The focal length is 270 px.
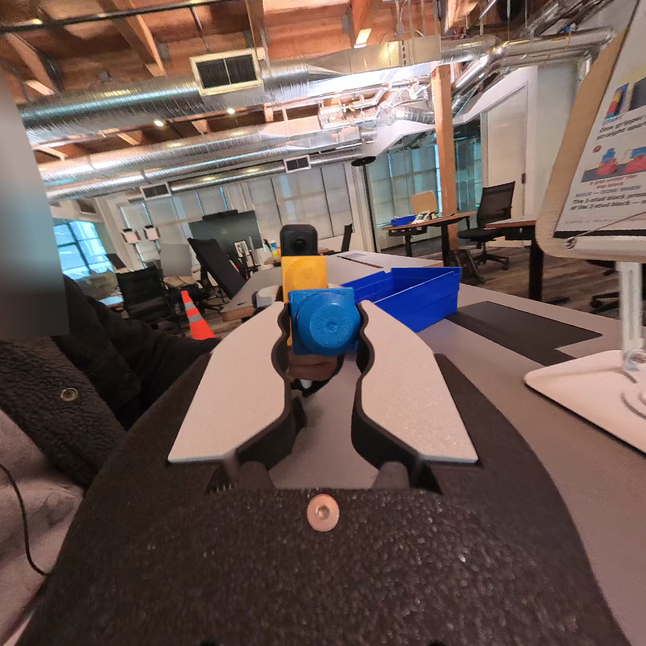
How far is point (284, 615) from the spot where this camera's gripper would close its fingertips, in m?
0.117

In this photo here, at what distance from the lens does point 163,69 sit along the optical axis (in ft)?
10.401

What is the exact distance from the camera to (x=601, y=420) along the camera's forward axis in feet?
0.879

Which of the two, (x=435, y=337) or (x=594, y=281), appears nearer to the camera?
(x=435, y=337)

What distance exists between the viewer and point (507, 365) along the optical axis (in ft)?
1.293

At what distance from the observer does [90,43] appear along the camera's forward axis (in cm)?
296.6

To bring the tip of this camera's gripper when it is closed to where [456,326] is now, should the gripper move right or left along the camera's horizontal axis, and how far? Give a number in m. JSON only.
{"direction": "right", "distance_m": 0.271}

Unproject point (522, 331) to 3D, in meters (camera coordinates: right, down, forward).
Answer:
(0.352, 0.015, 0.479)

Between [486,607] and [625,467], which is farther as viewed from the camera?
[625,467]

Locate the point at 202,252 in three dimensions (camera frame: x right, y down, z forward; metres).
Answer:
(-0.513, -0.300, 1.152)

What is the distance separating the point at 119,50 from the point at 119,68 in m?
0.196

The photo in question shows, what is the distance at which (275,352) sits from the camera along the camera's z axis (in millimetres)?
95

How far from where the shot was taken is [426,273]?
66.7 cm

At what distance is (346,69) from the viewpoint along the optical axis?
124.35 inches

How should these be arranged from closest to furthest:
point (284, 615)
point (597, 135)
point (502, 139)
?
point (284, 615)
point (597, 135)
point (502, 139)

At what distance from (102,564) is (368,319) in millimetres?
96

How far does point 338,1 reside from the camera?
10.376 ft

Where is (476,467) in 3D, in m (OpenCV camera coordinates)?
(0.034, 0.032, 0.061)

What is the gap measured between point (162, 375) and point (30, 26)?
351.4 cm

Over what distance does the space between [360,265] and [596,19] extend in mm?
5432

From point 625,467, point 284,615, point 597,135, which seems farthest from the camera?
point 597,135

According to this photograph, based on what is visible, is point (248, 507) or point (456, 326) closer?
point (248, 507)

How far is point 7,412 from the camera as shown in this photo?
23.9 cm

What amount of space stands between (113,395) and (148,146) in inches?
241.42

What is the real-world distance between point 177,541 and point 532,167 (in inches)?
227.59

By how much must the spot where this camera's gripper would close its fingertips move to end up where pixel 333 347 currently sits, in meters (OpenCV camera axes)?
(0.004, 0.019, -0.032)

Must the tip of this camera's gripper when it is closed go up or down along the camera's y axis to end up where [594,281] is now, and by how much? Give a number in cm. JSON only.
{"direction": "up", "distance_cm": 39.5}
